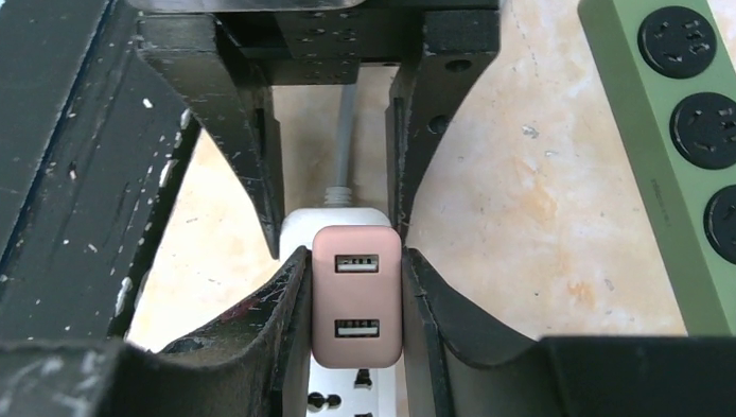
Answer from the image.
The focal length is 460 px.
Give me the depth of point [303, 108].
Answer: 23.8 centimeters.
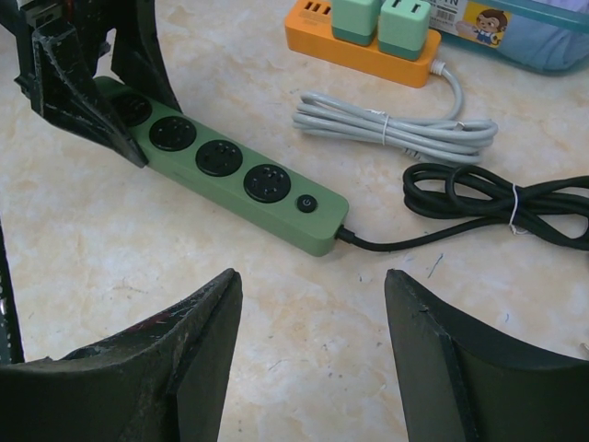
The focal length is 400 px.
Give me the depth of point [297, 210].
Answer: 30.7 centimeters.
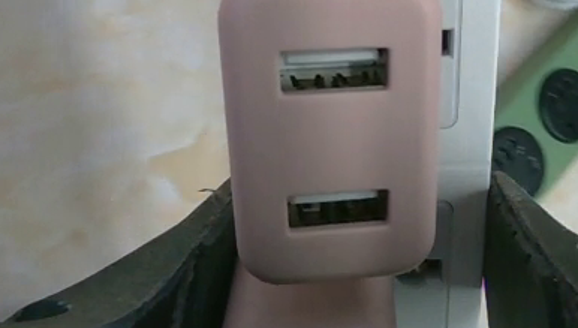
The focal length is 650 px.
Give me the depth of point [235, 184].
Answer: 8.4 centimeters.
